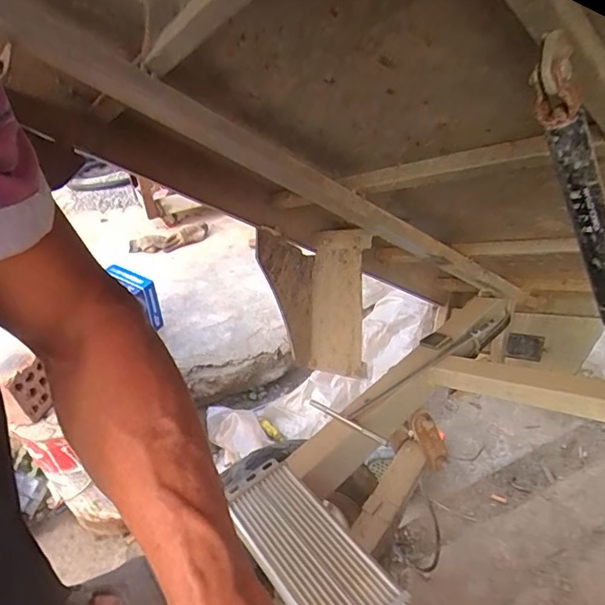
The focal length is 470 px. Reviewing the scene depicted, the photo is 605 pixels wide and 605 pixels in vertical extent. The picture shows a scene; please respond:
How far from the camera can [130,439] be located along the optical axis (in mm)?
292

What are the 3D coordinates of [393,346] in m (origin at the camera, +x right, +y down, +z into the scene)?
(0.257, 0.128, 1.353)

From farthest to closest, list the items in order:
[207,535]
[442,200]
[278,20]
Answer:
1. [442,200]
2. [278,20]
3. [207,535]

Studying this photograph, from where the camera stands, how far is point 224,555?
0.268 metres

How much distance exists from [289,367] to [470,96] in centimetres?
115.9

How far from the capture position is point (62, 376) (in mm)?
312

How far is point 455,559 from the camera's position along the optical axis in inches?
37.58

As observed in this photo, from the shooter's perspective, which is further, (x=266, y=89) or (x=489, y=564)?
(x=489, y=564)

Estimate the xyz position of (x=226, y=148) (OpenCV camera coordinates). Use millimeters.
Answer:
(-80, -160, 496)

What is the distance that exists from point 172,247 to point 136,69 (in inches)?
56.74

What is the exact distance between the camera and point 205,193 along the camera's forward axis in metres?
0.653

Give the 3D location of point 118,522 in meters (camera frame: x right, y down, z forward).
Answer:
(-0.417, 0.497, 1.034)

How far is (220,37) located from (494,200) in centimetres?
35.6

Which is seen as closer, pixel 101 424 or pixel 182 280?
pixel 101 424

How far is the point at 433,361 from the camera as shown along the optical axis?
0.693 metres

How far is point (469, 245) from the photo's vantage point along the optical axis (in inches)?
29.54

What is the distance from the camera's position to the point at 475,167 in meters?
0.466

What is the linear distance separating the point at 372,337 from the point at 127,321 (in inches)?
43.53

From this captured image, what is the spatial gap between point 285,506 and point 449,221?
444 mm

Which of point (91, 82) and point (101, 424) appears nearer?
point (101, 424)

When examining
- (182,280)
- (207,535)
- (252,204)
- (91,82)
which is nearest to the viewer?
(207,535)

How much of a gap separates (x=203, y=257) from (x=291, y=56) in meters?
1.407

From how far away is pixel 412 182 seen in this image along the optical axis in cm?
53.3
